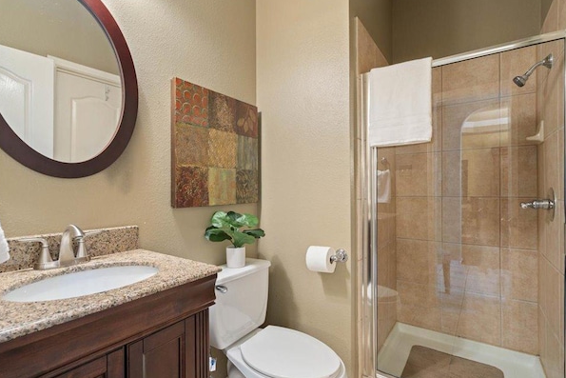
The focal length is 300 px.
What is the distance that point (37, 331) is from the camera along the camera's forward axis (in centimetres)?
58

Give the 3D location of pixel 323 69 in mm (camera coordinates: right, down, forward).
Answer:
(235, -687, 1727)

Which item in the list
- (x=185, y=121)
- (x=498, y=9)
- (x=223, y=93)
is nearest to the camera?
(x=185, y=121)

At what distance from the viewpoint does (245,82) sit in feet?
6.22

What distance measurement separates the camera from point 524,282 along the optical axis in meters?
1.92

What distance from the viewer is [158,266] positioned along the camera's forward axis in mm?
1031

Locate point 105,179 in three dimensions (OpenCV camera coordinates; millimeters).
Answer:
(-717, -39, 1178)

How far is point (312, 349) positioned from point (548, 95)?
1.74 meters

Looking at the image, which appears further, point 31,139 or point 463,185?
point 463,185

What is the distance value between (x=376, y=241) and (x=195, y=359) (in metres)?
1.20

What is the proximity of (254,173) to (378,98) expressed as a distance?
2.79ft

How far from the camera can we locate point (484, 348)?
1979 mm

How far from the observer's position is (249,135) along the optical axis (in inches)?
73.1

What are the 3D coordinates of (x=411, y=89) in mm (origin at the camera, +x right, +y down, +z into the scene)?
(675, -521, 1588)

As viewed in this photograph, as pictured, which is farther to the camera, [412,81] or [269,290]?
[269,290]

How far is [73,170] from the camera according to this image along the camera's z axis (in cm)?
108

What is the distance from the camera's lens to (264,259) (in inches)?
76.4

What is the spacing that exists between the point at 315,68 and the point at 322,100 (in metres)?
0.20

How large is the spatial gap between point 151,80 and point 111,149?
1.27 feet

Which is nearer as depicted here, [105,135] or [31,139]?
[31,139]

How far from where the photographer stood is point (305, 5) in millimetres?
1796

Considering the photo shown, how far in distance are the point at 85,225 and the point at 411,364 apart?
1.93 meters

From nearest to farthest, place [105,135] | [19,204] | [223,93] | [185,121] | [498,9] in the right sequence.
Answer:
1. [19,204]
2. [105,135]
3. [185,121]
4. [223,93]
5. [498,9]
